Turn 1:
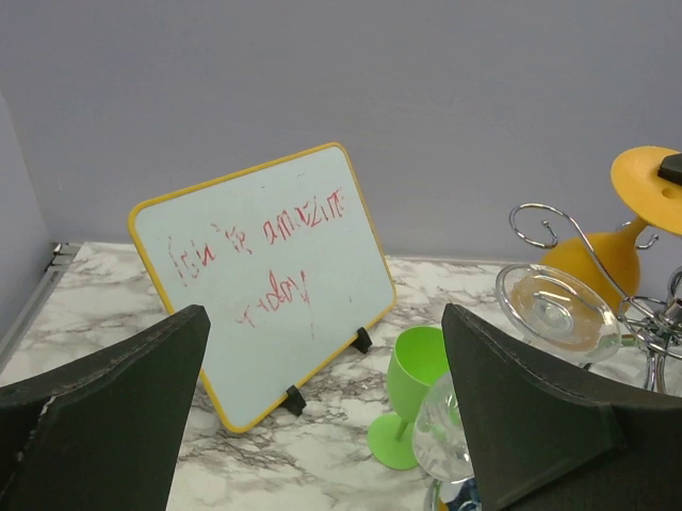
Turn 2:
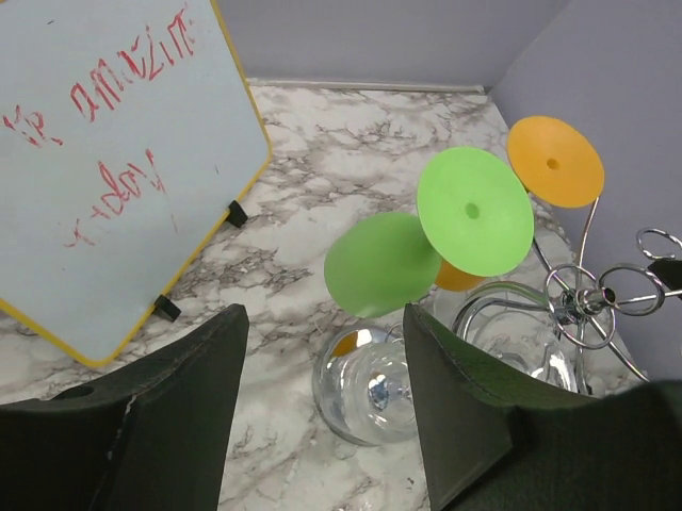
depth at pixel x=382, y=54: 73.1cm
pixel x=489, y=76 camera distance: 91.7cm
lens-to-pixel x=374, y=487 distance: 48.2cm
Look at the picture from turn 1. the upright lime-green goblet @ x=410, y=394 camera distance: 41.0cm
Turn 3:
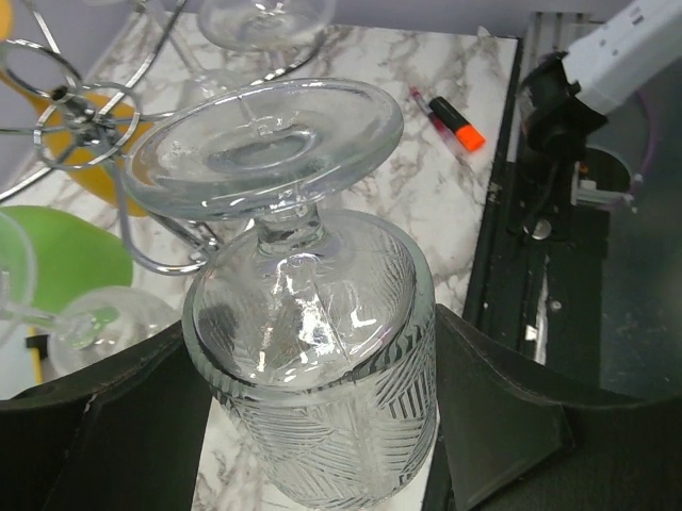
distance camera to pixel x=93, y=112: 20.9cm
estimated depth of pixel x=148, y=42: 77.2cm
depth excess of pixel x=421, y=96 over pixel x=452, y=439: 50.6cm
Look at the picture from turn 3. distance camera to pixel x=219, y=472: 43.0cm
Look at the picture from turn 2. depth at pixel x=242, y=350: 14.2cm
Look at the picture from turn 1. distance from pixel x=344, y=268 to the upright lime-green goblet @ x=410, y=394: 25.0cm
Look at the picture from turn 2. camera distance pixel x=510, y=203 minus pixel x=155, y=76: -15.8cm
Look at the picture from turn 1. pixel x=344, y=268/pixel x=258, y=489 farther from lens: pixel x=344, y=268
